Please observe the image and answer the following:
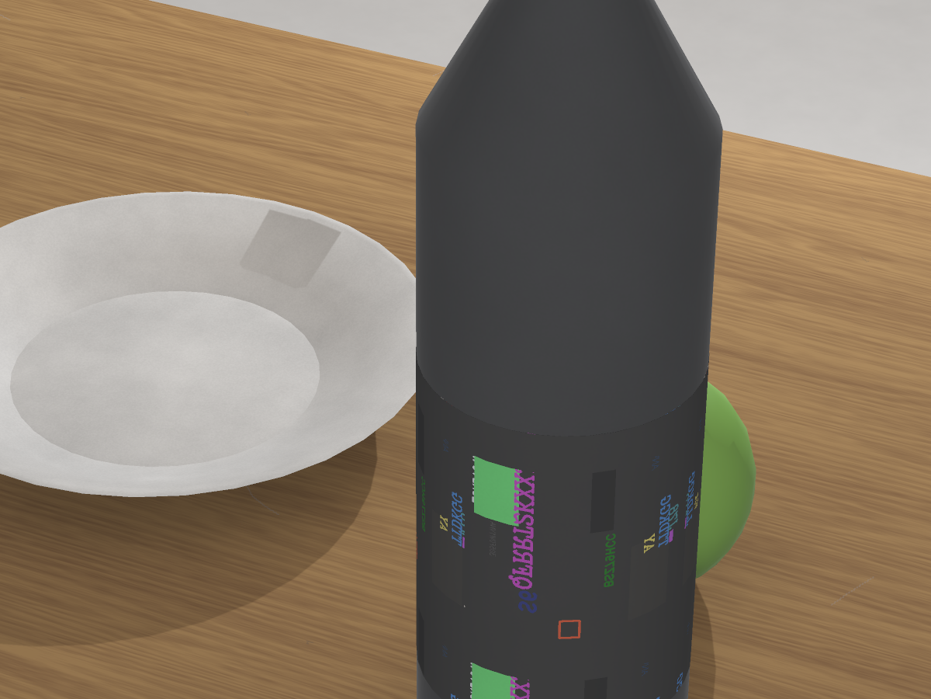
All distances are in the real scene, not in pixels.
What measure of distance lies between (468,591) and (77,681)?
0.171 metres

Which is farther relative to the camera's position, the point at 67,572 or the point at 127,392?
the point at 127,392

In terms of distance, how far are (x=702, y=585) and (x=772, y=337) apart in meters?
0.160

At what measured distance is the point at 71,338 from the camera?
1.214m

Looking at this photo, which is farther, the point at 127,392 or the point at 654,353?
the point at 127,392

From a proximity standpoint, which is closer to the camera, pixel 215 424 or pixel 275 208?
pixel 215 424

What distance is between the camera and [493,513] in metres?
0.926

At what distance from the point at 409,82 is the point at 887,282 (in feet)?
0.829

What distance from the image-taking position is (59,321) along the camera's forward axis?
1.224 meters

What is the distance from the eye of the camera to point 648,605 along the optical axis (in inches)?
37.42

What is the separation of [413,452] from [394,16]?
173.1 centimetres

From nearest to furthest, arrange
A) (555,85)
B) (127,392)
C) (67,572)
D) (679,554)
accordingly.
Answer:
(555,85) < (679,554) < (67,572) < (127,392)

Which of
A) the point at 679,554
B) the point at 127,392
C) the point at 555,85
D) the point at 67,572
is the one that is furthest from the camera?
the point at 127,392

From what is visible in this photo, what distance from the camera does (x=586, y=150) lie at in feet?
2.818

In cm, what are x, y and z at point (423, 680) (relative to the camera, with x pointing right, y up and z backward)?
(-1.3, -10.5, -99.4)

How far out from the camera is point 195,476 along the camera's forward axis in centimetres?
112.8

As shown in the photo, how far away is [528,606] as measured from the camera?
3.085 feet

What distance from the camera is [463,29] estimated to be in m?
2.838

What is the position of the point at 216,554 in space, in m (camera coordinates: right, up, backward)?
(-0.088, -0.072, -1.109)

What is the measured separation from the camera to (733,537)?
3.511ft

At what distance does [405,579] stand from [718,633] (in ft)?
0.367

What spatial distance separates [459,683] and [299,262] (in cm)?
31.1

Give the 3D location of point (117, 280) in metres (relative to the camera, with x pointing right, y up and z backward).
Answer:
(-0.138, 0.027, -1.243)
